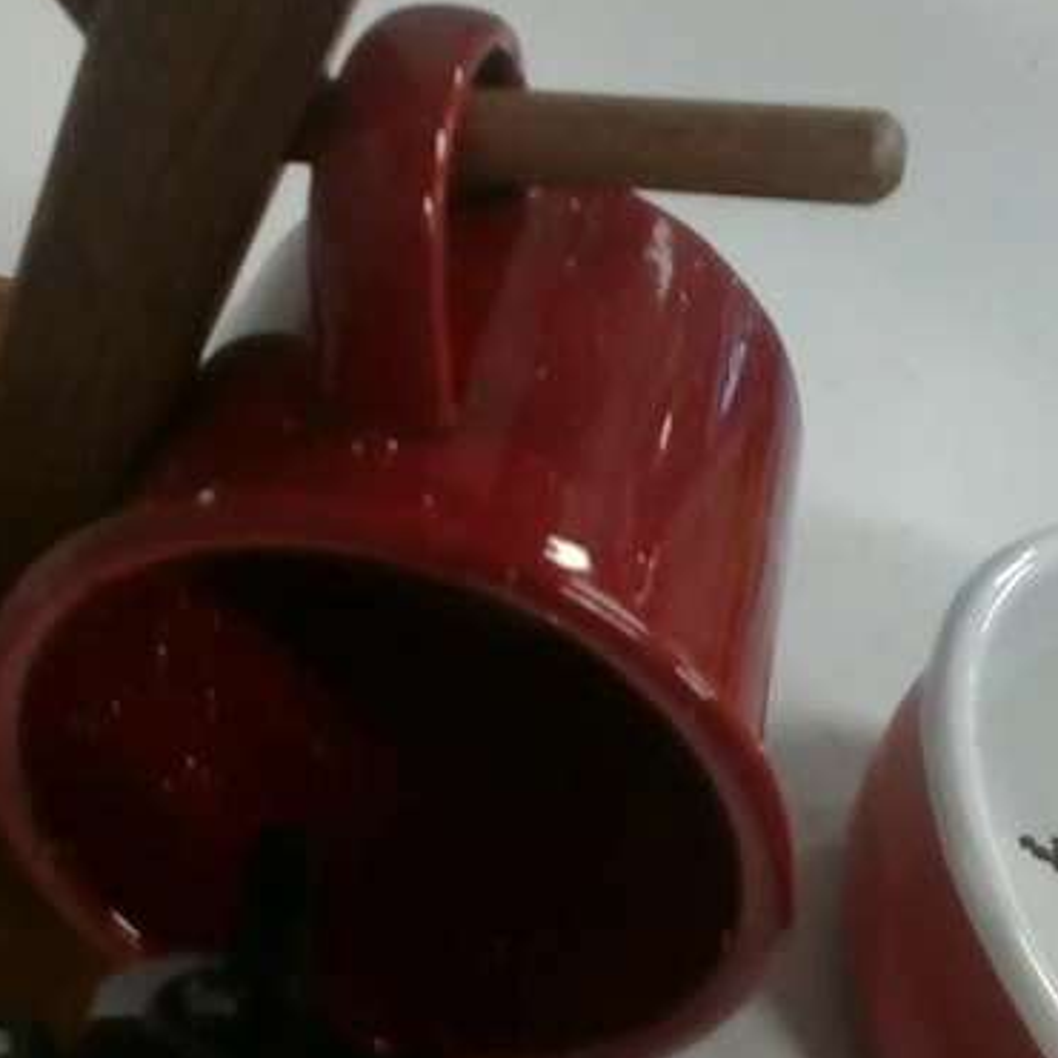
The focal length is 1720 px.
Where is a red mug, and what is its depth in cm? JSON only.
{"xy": [627, 450], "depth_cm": 20.0}
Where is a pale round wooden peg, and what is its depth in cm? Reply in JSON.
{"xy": [713, 150], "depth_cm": 17.9}
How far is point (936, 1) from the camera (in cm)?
58.9
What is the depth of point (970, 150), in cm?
54.2
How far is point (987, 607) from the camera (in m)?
0.305
